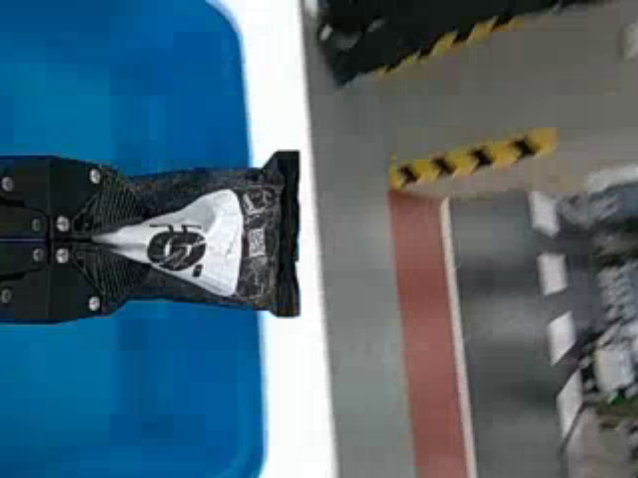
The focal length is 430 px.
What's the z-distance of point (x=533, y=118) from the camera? 2.01 m
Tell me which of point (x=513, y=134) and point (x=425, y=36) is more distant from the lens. Point (x=513, y=134)
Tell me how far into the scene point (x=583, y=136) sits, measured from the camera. 1.90 m
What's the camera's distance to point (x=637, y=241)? 10.67 m
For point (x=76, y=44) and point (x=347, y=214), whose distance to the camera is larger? Point (x=347, y=214)
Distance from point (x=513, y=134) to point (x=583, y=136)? 0.27 m
